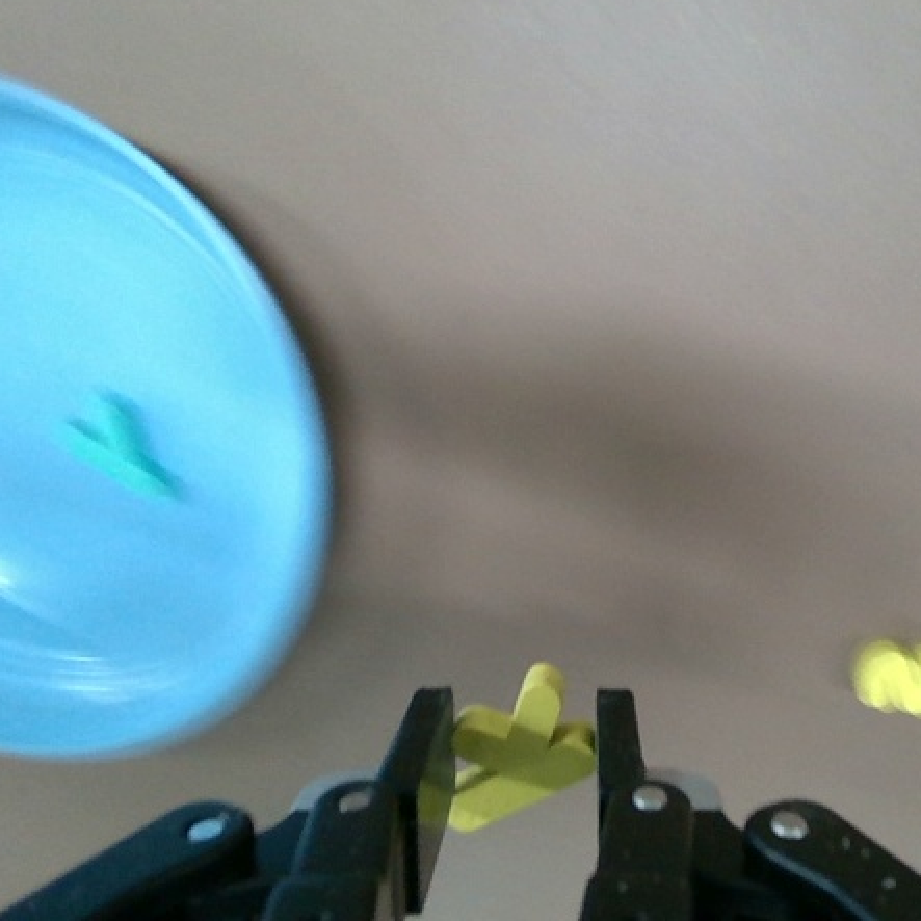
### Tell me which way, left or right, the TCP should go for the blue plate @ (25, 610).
left

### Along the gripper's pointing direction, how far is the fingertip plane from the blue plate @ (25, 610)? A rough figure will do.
~9 centimeters

